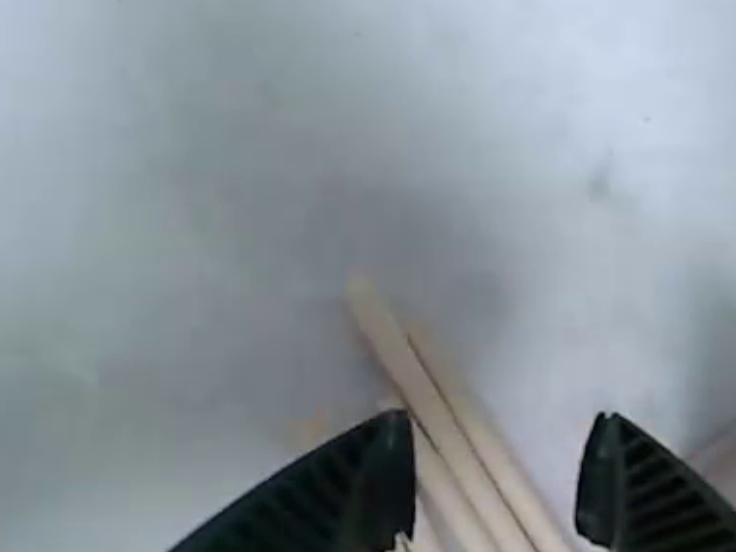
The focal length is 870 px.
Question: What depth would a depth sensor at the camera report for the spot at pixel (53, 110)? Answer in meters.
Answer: 0.172

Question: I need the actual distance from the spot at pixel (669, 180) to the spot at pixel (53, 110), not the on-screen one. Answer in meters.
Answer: 0.142

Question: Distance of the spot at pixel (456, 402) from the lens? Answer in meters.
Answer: 0.187

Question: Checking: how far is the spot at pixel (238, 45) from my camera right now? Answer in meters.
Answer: 0.187

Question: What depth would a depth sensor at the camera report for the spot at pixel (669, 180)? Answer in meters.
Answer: 0.215

